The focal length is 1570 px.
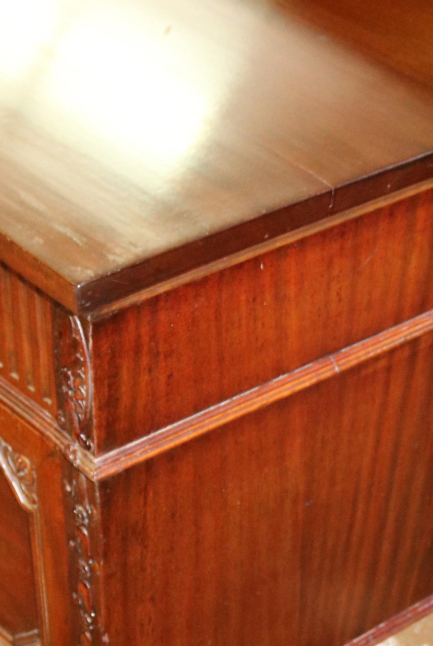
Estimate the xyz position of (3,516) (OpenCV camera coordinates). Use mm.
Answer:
(-188, 170, 1370)

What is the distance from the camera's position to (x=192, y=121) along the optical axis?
1.29 m

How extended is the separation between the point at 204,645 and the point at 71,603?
5.7 inches

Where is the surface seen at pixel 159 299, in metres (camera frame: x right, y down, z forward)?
(-0.04, -0.02, 1.15)

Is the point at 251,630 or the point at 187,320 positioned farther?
the point at 251,630

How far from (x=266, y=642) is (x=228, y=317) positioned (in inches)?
15.3

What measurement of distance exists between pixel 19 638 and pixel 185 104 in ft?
1.65

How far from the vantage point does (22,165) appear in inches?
47.7

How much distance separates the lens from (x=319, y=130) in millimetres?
1278

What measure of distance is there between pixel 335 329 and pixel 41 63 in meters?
0.35

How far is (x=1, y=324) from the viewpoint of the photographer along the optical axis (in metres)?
1.23

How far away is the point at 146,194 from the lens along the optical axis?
1.18m

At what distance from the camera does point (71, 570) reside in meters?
1.29

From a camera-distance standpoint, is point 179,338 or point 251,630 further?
point 251,630

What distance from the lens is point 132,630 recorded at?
1303mm

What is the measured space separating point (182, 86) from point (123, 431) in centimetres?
32

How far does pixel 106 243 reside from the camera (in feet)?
3.64

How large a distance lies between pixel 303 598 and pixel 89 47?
54 centimetres

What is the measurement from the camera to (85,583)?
127 centimetres

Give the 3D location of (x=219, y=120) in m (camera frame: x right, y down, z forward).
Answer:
(0.00, -0.16, 1.29)
